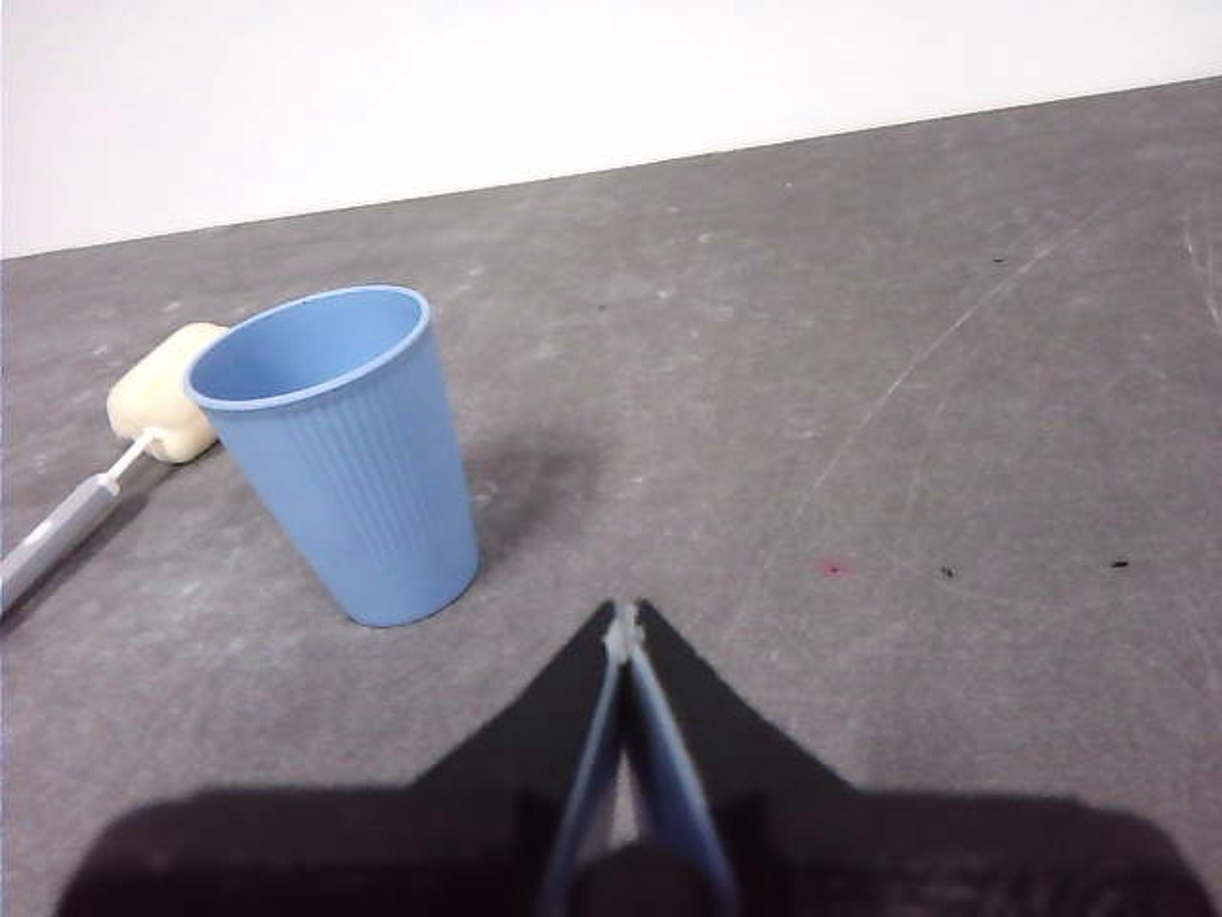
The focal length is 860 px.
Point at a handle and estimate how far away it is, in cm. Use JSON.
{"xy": [96, 495], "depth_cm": 41.0}
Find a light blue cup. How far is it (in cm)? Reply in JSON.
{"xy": [319, 392], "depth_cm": 25.4}
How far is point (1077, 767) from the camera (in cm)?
22.3
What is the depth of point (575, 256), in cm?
58.9
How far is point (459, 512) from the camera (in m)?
0.314
